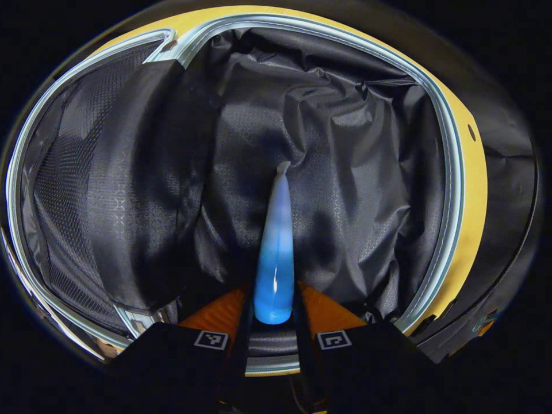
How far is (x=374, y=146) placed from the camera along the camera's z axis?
0.169 meters

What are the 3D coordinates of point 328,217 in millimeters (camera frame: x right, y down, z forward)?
(48, 10, 162)

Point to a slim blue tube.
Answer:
(276, 247)

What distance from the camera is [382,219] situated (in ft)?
0.554

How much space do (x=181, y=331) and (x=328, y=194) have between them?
0.532ft

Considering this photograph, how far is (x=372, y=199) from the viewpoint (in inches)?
6.71

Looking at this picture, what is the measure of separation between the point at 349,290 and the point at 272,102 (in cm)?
23.2

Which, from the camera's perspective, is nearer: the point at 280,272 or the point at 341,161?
the point at 280,272

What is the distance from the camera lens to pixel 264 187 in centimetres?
15.2

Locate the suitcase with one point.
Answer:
(462, 190)

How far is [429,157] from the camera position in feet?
0.451

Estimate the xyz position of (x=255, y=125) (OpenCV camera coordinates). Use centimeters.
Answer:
(-1.8, -8.3, 14.9)

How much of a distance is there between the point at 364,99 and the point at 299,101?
0.272 ft

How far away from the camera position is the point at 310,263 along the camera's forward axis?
16.0 centimetres

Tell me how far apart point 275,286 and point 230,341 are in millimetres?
61

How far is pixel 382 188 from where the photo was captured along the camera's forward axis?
0.561 feet

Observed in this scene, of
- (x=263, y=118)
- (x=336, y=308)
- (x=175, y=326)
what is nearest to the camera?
(x=175, y=326)

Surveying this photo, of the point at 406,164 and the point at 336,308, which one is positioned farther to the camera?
the point at 406,164

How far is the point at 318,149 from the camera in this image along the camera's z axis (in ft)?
0.525
